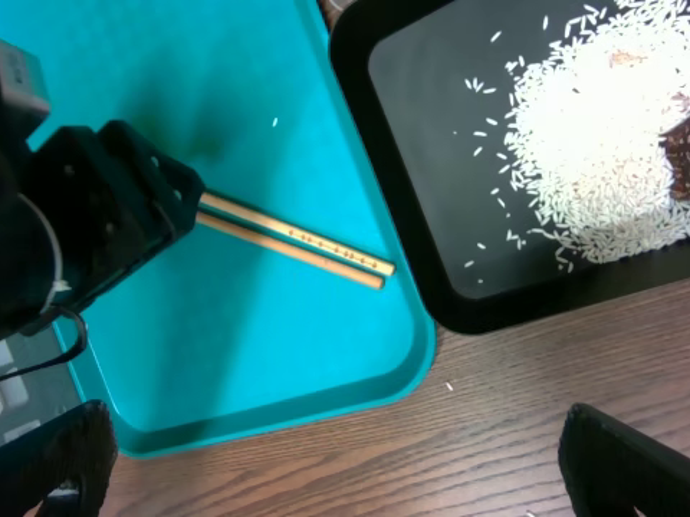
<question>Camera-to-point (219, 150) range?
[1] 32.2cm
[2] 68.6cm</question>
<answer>1</answer>
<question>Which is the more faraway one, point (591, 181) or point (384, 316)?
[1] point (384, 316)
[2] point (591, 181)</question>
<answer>1</answer>
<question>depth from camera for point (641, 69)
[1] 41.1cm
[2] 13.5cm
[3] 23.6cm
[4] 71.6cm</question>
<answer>3</answer>
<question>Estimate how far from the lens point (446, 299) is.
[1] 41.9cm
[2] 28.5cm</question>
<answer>2</answer>
